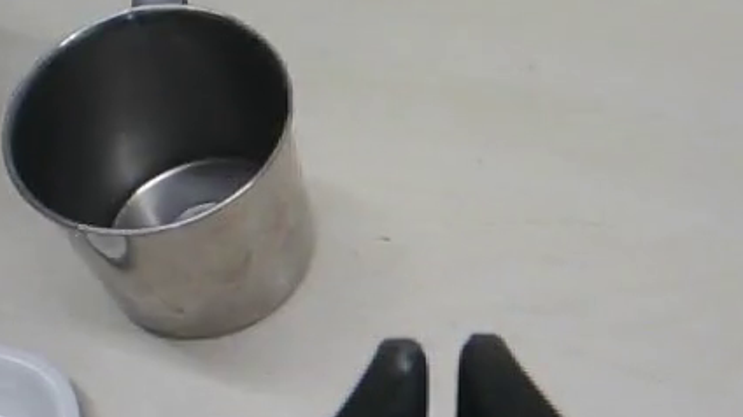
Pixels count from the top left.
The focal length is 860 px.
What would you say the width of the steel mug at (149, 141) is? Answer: approximately 11.3 cm
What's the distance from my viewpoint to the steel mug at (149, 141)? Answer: approximately 32.8 cm
